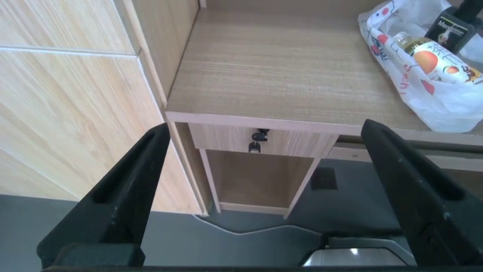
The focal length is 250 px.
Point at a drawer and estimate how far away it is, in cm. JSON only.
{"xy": [223, 138], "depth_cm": 50.0}
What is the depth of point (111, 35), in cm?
31.3
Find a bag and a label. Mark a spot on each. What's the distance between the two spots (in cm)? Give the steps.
Bag: at (445, 103), depth: about 36.0 cm
Label: at (448, 32), depth: about 43.9 cm
Difference across the image: about 15.2 cm
Depth difference = 43.9 - 36.0 = 7.9 cm
Distance = sqrt(difference across the image^2 + depth difference^2) = sqrt(15.2^2 + 7.9^2) = 17.1 cm
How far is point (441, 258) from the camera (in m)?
0.078
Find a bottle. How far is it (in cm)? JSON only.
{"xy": [443, 66], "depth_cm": 41.7}
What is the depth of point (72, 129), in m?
0.503
